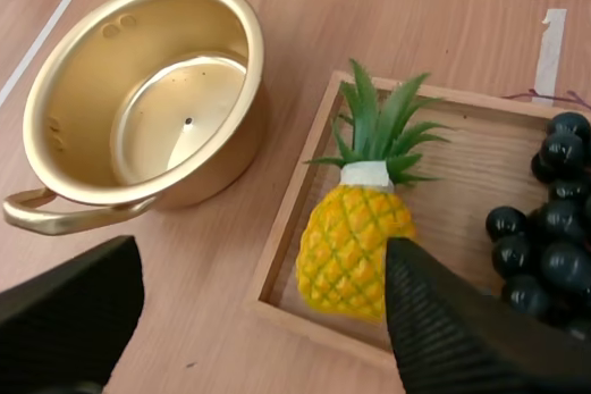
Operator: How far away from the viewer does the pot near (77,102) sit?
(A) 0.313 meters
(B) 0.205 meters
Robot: A
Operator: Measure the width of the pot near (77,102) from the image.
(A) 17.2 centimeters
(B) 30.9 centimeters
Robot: A
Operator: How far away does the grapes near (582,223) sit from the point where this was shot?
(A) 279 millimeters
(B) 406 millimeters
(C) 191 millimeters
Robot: C
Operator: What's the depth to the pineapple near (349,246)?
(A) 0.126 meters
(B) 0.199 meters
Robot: B
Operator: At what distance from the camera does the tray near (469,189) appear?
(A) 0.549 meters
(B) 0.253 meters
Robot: B
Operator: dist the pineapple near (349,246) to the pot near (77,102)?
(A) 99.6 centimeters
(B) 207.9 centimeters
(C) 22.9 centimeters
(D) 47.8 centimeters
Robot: C
